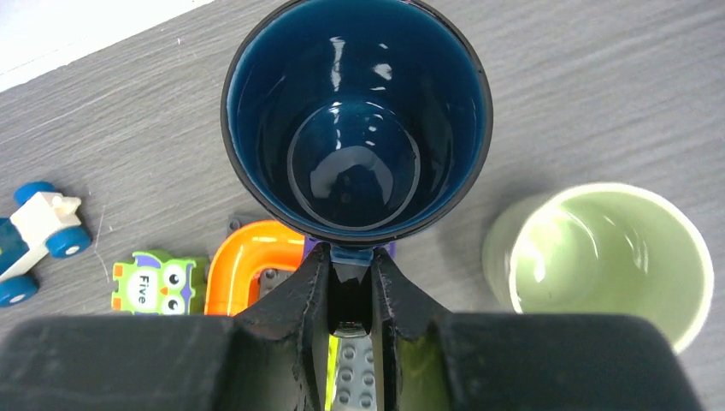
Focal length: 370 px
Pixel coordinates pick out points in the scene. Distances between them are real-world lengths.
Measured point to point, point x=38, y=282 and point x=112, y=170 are 116 millimetres apart.
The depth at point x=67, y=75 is 312 millimetres.
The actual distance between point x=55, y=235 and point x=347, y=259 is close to 278 millimetres.
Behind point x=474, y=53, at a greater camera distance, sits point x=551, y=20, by 140 millimetres.
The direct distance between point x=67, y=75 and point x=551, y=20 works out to 389 millimetres.
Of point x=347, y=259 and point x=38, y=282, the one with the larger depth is point x=38, y=282.
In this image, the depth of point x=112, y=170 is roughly 304 millimetres.
